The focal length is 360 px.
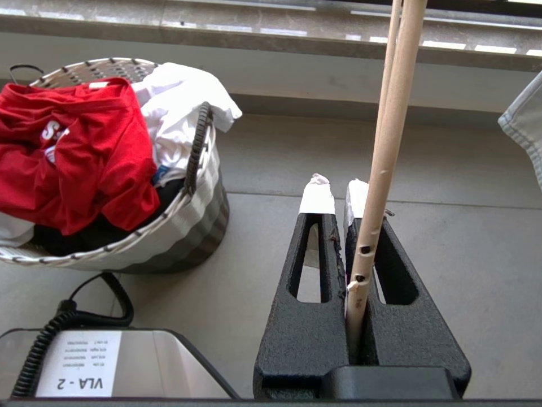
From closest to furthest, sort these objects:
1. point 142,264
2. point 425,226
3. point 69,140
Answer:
point 69,140, point 142,264, point 425,226

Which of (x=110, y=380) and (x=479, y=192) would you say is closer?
(x=110, y=380)

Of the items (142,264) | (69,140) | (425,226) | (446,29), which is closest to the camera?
(69,140)

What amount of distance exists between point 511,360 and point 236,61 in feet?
2.945

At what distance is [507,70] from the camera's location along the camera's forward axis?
0.763 meters

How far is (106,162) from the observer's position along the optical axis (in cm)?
50.8

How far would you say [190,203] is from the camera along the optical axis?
0.571m

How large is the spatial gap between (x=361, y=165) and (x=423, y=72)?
26.4cm

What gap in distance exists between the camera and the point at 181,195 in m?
0.541

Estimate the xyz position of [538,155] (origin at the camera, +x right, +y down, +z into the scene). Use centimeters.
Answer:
(37.3, -6.8, 47.6)

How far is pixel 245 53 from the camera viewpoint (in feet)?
2.655

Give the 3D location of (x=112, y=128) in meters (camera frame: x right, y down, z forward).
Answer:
(-0.212, -0.101, 0.516)

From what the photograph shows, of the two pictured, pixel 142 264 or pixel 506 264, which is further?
pixel 506 264

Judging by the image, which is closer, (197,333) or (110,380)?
(110,380)

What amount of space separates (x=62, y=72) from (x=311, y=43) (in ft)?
1.503

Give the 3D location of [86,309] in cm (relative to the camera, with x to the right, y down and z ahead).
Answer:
(-39.5, 22.7, 82.7)

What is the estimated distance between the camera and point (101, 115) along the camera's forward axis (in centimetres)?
50.9

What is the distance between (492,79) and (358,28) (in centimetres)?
33.6

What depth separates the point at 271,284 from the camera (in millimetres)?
837

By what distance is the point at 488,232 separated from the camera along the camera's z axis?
0.861 metres

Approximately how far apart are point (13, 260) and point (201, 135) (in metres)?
0.306

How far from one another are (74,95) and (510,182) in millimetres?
978

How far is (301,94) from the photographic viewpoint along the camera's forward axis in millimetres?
916
